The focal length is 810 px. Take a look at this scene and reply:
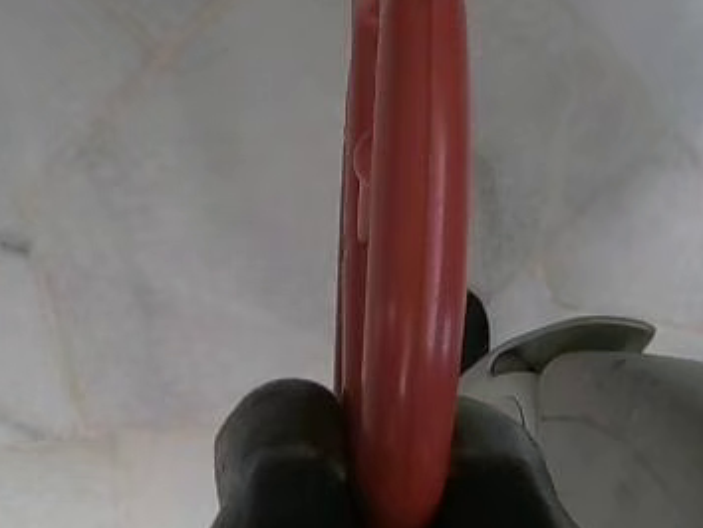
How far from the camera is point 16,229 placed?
62.2 centimetres

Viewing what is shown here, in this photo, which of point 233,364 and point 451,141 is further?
point 233,364

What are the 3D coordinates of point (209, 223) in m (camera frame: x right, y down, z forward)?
(-0.111, -0.031, 0.628)

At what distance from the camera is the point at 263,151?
62.9cm

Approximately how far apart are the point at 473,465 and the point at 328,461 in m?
0.012

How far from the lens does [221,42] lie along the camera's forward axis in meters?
0.627

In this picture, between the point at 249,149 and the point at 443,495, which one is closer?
the point at 443,495

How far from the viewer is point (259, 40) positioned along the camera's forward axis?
2.059 ft

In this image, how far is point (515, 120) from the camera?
2.088ft

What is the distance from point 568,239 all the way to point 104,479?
414 millimetres

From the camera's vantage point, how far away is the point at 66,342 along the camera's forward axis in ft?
2.046

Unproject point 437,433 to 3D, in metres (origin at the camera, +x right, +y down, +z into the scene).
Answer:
(0.007, 0.014, 0.066)

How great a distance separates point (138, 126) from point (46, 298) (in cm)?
15.3

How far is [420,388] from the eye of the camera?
0.065m

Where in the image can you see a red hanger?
[410, 227]

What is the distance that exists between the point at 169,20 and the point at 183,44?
0.067ft

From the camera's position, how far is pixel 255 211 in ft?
2.066
